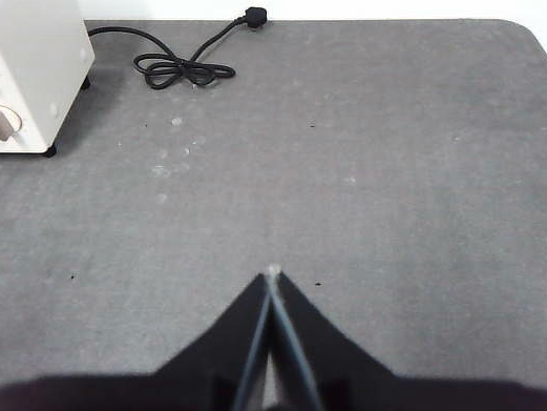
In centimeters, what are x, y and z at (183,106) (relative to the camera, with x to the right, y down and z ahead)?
(-12.6, -13.8, 65.7)

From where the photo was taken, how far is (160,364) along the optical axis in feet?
1.382

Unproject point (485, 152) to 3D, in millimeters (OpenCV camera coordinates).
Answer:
(265, -66, 593)

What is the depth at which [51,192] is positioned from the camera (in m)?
0.552

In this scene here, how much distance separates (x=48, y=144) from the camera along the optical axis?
55.4cm

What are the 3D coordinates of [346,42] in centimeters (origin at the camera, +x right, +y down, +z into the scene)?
(12.0, -26.5, 76.5)

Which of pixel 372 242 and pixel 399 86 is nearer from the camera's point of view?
pixel 372 242

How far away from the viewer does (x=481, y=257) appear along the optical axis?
1.615ft

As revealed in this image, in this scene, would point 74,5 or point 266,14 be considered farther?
point 266,14

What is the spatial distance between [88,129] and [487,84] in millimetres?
564

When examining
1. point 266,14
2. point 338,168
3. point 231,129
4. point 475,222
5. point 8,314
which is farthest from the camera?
point 266,14

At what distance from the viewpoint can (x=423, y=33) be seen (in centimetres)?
78.4

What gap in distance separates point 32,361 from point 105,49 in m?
0.506

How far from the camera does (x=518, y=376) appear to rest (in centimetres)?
41.3

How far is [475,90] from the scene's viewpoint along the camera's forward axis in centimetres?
67.6

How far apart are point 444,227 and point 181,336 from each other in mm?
298

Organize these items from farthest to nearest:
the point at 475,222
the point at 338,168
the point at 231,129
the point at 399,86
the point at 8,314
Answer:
the point at 399,86
the point at 231,129
the point at 338,168
the point at 475,222
the point at 8,314

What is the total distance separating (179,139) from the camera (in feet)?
2.009

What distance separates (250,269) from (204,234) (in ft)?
0.221

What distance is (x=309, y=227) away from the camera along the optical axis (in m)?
0.519

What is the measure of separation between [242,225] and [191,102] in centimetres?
23.3

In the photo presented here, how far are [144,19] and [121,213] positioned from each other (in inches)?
17.32

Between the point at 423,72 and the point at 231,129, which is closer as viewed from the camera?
the point at 231,129
